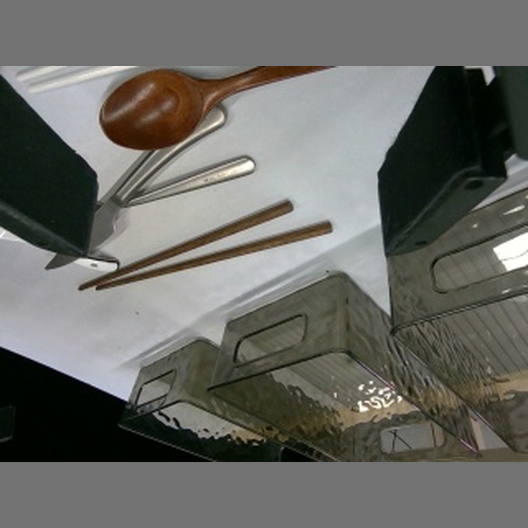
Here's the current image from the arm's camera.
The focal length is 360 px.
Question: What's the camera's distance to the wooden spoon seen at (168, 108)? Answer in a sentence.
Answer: It's roughly 8.1 inches from the lens.

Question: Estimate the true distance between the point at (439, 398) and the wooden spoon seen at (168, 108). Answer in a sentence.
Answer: I'd say 13.8 inches.

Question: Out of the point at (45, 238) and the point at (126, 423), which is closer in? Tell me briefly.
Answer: Closer: the point at (45, 238)

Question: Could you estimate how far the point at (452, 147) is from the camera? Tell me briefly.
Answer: Estimated at 2.5 inches.

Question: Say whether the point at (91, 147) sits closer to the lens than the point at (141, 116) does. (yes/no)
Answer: no

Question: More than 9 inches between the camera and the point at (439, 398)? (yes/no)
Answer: yes

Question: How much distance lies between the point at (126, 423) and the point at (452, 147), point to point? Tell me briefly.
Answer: Best guess: 19.6 inches.

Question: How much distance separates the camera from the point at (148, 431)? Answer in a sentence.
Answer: The camera is 18.6 inches from the point at (148, 431).

